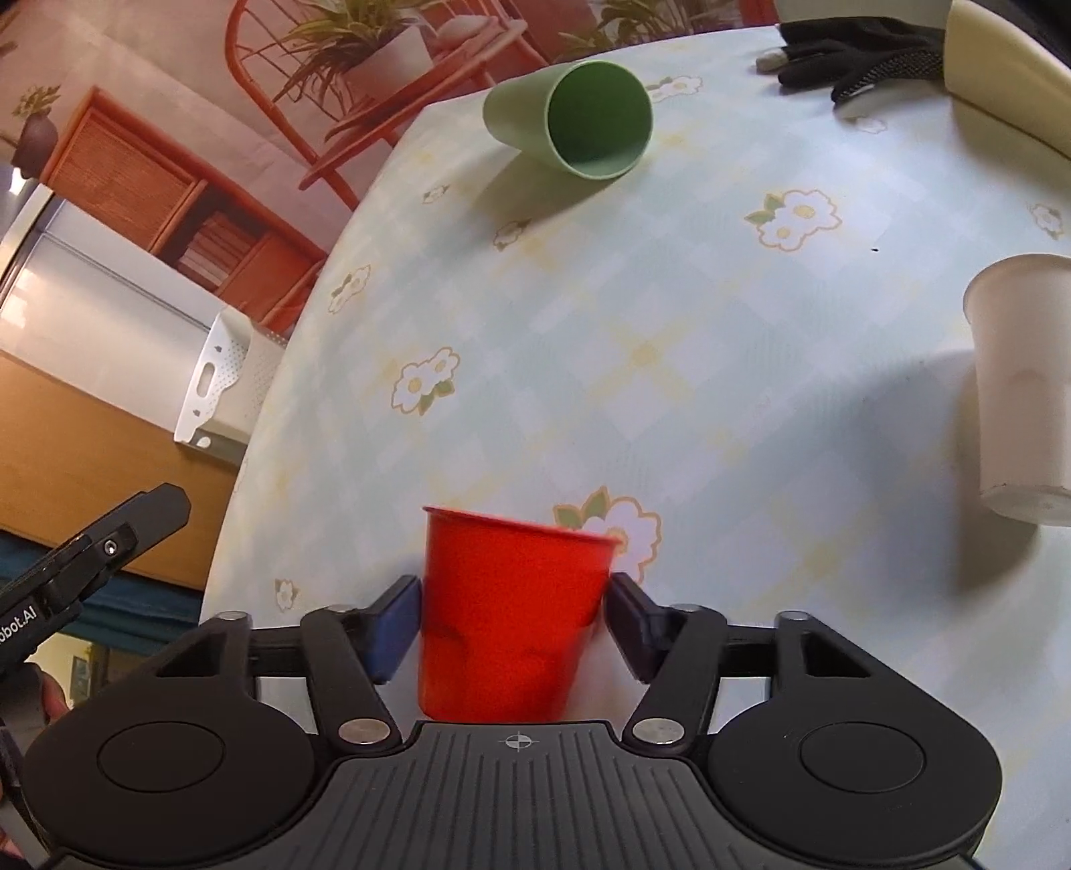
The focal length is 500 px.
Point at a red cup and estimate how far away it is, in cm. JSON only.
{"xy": [509, 616], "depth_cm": 11.8}
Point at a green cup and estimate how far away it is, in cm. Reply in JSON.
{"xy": [576, 121], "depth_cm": 24.6}
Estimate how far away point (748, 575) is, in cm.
15.2
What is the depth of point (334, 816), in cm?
4.1
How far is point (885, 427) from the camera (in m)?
0.140
